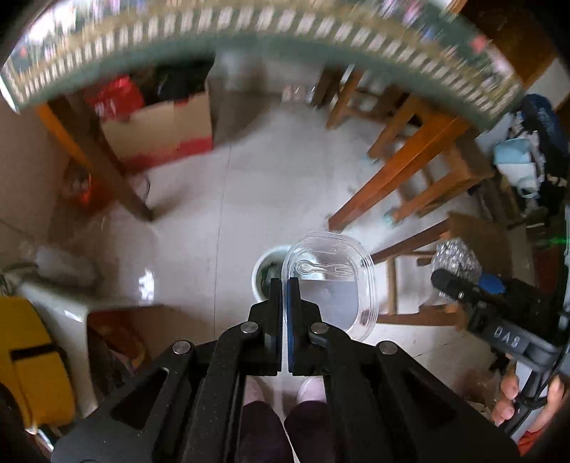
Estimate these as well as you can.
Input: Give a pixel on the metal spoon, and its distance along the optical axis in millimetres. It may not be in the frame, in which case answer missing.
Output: missing
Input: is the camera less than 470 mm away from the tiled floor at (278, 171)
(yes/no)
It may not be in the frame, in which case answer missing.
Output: no
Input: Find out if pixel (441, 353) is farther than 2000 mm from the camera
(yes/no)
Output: no
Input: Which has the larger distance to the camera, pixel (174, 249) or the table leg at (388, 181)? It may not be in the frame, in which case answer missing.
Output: pixel (174, 249)
